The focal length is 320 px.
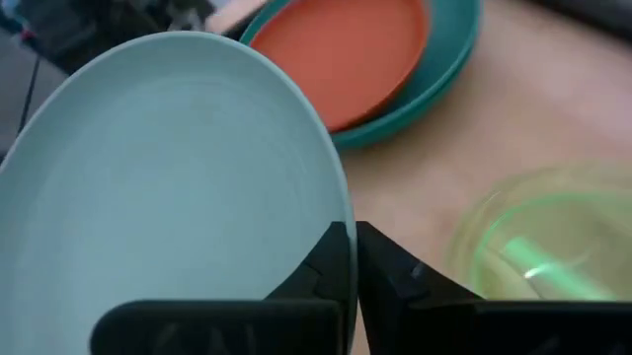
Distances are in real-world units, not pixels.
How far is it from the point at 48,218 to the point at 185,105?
0.300ft

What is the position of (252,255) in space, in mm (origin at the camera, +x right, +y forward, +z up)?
(-27, 133, -32)

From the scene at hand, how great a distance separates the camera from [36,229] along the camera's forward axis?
155 mm

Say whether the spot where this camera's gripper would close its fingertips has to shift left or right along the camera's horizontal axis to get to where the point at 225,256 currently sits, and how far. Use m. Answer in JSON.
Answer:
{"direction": "left", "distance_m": 0.050}

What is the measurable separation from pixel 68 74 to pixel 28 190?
25.0 centimetres

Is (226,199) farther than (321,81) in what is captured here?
No

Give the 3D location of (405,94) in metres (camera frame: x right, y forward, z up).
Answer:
(0.073, 0.265, 0.071)

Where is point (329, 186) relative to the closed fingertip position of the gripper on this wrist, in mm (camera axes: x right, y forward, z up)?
(-6, 3, 16)

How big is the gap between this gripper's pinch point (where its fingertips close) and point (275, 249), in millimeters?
35

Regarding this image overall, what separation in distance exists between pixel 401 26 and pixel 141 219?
0.842ft

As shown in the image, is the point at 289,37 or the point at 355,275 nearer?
the point at 355,275

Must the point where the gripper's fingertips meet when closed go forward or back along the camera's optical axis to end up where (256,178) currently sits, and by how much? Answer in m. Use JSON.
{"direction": "forward", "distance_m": 0.025}

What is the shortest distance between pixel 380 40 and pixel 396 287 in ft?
0.886

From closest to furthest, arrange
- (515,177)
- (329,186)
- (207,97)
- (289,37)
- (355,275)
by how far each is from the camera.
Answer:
(355,275), (329,186), (207,97), (515,177), (289,37)

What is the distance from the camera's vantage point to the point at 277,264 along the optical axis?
0.127 meters

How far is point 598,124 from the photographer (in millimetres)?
220

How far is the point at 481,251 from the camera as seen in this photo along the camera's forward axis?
0.693ft

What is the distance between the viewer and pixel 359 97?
264mm

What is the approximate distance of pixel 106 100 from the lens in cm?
15.2

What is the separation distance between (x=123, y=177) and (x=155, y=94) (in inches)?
1.71

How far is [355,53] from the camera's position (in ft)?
0.959

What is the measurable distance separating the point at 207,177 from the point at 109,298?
7.6cm

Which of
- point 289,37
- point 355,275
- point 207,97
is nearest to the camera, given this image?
point 355,275

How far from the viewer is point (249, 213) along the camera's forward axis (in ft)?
0.443

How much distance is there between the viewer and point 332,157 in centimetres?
10.3

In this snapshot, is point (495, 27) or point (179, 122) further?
point (495, 27)

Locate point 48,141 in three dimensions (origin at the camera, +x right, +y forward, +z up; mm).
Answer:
(-130, 153, 19)
